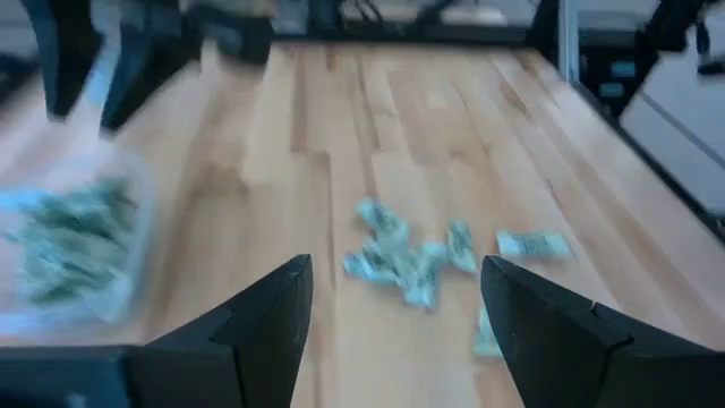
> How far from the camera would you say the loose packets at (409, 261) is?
28.8 centimetres, roughly.
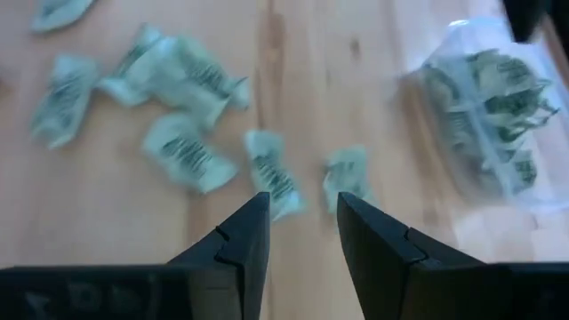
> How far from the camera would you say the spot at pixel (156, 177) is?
16.0 centimetres, roughly.
